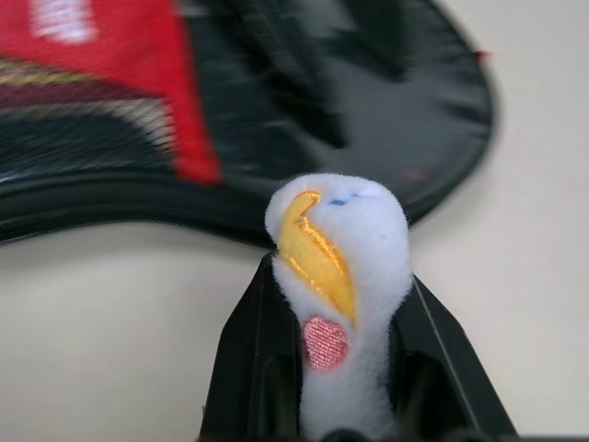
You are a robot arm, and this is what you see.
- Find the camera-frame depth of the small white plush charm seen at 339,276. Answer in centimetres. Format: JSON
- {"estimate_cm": 6.5}
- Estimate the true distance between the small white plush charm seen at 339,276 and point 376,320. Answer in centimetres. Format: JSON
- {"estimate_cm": 1.0}
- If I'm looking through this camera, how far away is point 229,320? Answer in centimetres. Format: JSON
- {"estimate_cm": 6.8}
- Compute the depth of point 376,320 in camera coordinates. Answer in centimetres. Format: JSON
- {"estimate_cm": 6.3}
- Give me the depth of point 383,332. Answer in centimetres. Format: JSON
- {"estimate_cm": 6.3}
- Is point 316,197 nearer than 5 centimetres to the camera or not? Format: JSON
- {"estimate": false}
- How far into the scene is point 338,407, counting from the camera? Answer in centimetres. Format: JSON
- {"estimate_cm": 6.2}
